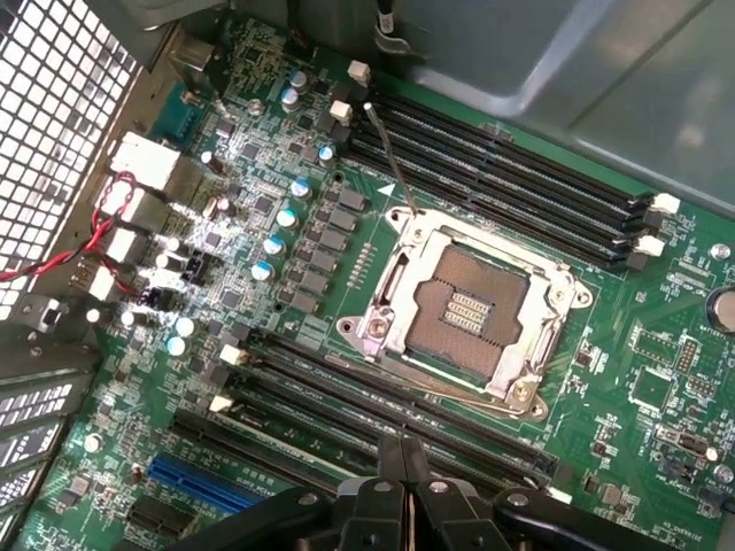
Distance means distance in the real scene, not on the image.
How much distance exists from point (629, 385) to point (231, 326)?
0.605 ft

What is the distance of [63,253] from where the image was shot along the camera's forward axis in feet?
0.590

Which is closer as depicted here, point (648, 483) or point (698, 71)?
point (698, 71)

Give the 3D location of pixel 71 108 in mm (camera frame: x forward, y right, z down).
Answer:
(155, -103, -60)

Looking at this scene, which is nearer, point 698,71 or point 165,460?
point 698,71

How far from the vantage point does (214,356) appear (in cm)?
20.5

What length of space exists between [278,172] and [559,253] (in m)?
0.137

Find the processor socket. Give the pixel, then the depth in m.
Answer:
(466, 310), 0.207 m

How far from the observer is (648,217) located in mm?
193

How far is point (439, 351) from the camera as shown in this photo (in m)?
0.203

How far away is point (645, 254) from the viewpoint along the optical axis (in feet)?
0.640

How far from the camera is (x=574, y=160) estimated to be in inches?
8.45

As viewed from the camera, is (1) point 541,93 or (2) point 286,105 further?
(2) point 286,105

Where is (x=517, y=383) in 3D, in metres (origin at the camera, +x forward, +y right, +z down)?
(0.200, 0.067, 0.046)

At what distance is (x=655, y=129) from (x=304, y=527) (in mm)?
190

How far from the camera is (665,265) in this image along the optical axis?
210mm

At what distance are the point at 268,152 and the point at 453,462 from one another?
0.166m

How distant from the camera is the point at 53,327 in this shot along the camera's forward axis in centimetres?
18.2
